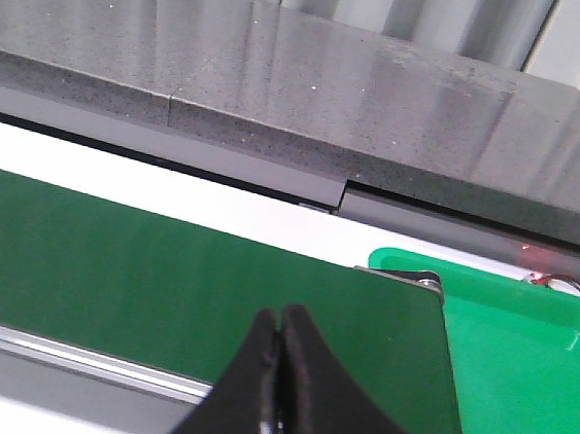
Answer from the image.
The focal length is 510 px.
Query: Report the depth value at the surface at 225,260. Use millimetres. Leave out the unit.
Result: 400
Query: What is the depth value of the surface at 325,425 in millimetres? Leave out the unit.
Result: 69
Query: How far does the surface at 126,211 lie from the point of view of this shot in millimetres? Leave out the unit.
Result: 421
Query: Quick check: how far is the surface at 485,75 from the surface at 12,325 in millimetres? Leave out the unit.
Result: 933
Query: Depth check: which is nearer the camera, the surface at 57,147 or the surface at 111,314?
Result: surface at 111,314
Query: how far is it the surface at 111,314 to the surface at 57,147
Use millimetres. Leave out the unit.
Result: 342
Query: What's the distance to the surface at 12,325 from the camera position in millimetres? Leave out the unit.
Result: 307
